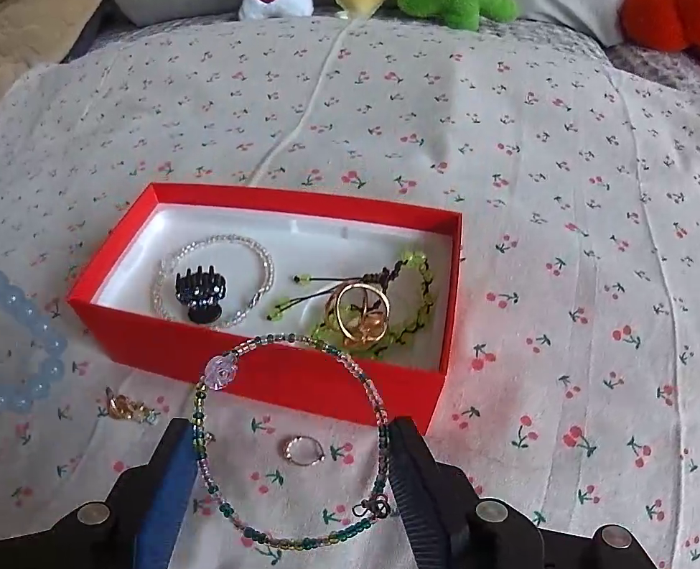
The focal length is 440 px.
Query: I'm checking: pixel (276, 195) further than 5 inches from the camera? Answer in JSON.
Result: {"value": true}
Query: Determine whether pixel (179, 253) is positioned at a distance of less than 18 inches from the camera. Answer in JSON.
Result: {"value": true}
Query: Quick one: depth of pixel (103, 469) in inches? Answer in JSON.
Result: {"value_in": 7.1}
